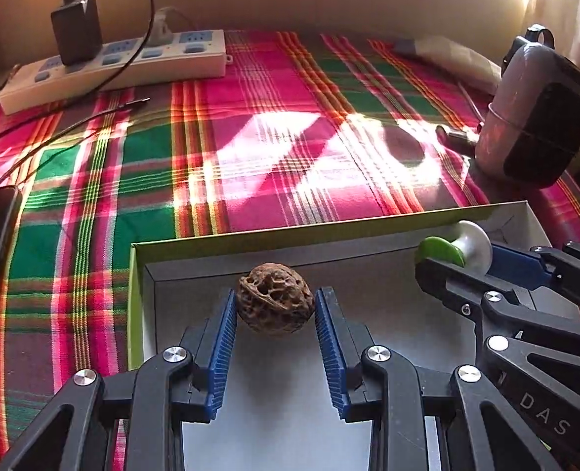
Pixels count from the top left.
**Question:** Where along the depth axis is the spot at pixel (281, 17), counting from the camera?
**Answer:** 34.1 centimetres

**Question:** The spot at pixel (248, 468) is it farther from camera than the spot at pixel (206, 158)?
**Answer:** no

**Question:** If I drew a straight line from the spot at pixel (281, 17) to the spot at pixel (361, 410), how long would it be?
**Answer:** 43.9 centimetres

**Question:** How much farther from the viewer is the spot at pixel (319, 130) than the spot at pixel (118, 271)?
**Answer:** 8.4 centimetres

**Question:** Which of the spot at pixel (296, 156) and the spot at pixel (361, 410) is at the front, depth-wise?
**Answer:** the spot at pixel (361, 410)

